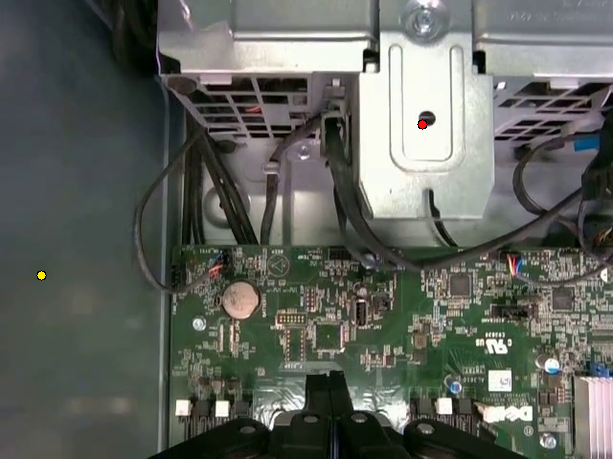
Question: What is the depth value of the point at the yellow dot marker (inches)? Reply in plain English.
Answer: The distance from the camera to the point at the yellow dot marker is 4.4 inches.

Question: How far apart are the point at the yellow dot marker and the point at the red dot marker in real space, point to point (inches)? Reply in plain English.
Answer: As the crow flies, the point at the yellow dot marker to the point at the red dot marker is 5.2 inches.

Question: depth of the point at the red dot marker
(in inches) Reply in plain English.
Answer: The point at the red dot marker lies at roughly 5.3 inches from the camera.

